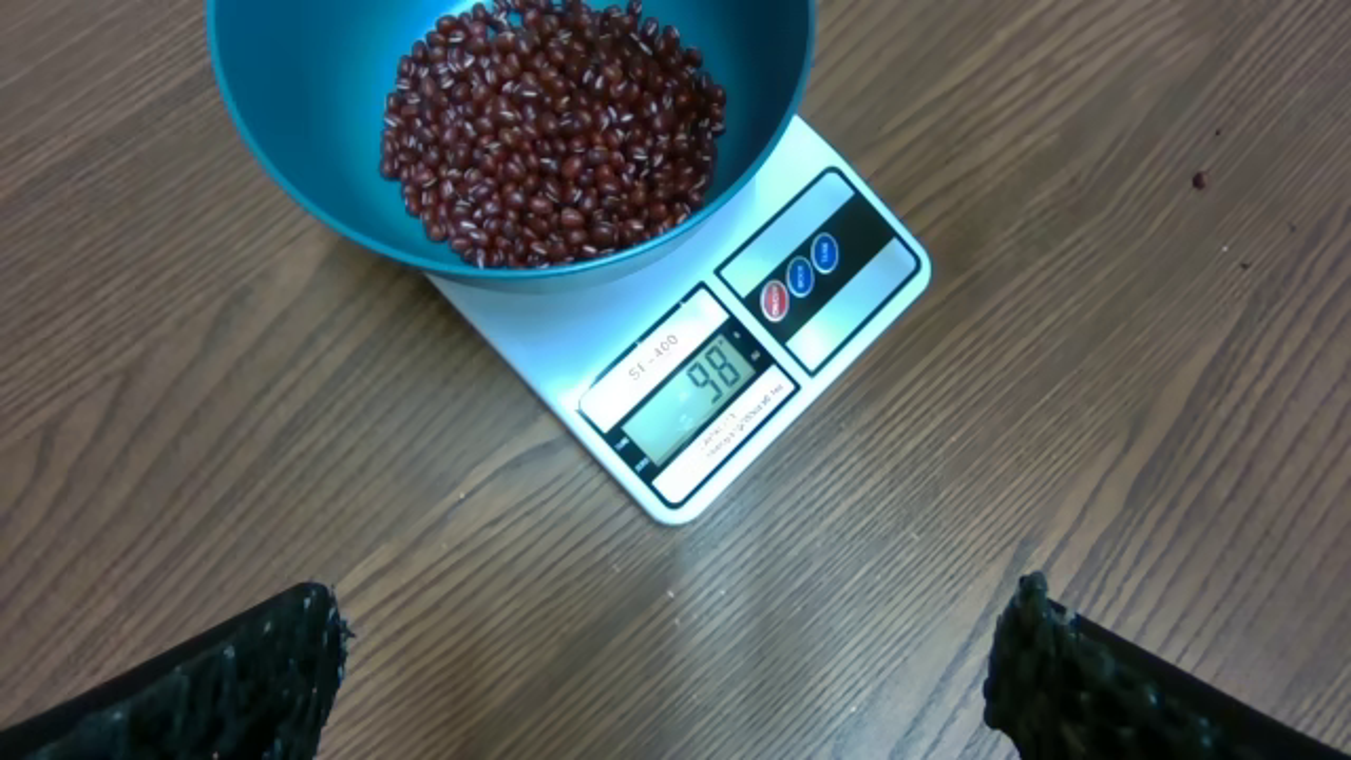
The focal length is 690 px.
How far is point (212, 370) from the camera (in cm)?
26.3
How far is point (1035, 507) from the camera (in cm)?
27.6
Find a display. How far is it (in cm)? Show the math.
Position in the image: (706, 383)
Edges: (640, 446), (738, 353)
Apparent size = sqrt((738 - 640)^2 + (446 - 353)^2) = 135 px
Actual size: about 5.1 cm
Distance from the camera = focal length * actual size / apparent size = 690 * 5.1 / 135 = 26.1 cm
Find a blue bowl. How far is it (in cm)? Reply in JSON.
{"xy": [307, 53], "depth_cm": 21.4}
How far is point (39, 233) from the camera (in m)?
0.269
